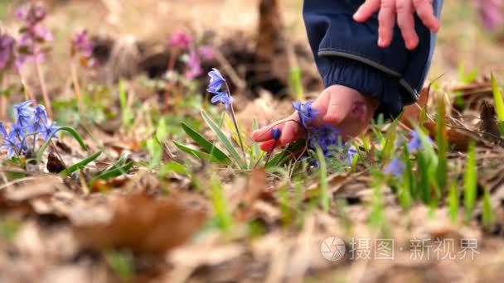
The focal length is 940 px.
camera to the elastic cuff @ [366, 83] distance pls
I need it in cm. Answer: 85.0 centimetres
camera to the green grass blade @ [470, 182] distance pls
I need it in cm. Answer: 62.5 centimetres
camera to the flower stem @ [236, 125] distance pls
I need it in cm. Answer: 78.6 centimetres
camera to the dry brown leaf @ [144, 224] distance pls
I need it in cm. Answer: 56.1 centimetres
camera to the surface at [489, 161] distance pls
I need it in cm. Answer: 71.0 centimetres
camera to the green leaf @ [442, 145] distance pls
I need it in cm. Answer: 66.8 centimetres
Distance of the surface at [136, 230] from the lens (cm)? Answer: 56.2 centimetres
